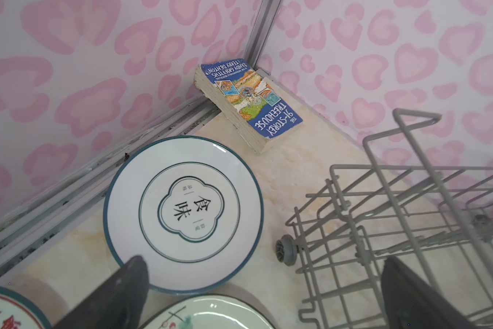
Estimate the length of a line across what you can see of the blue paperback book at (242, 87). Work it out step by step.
Real span ~ 19.6 cm
Opposite edges: (218, 62), (285, 132)
Span in pixels = sqrt((285 - 218)**2 + (132 - 62)**2) = 97 px
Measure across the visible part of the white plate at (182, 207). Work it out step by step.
Real span ~ 19.6 cm
Opposite edges: (120, 169), (248, 258)
Span in pixels = sqrt((248 - 120)**2 + (258 - 169)**2) = 156 px
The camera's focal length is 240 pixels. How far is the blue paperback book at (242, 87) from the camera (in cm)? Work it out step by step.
Distance from the camera = focal length * real span / span in pixels = 240 * 19.6 / 97 = 48.5 cm
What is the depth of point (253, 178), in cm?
37.9
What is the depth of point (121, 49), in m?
0.30
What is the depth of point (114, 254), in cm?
26.1
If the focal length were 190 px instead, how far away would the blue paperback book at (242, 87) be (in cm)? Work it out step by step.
Distance from the camera = focal length * real span / span in pixels = 190 * 19.6 / 97 = 38.4 cm
